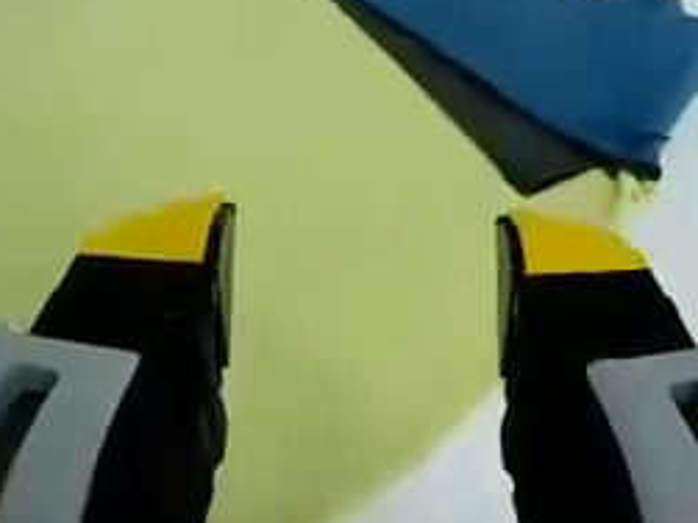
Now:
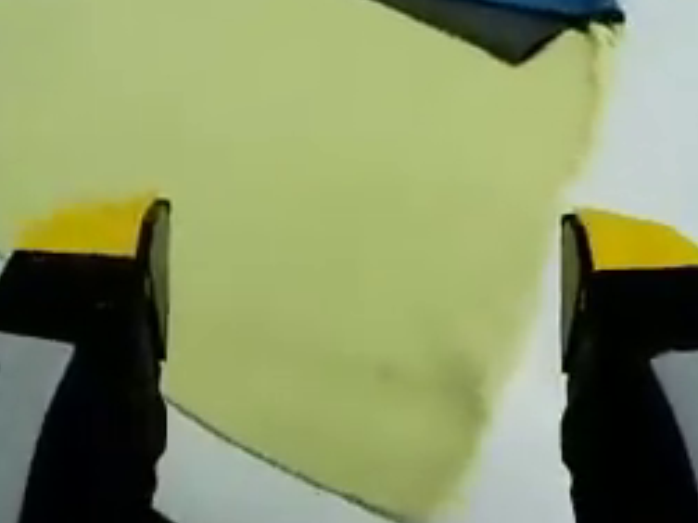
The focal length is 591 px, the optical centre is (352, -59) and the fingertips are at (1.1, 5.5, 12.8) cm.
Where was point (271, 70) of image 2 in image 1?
[261, 112]
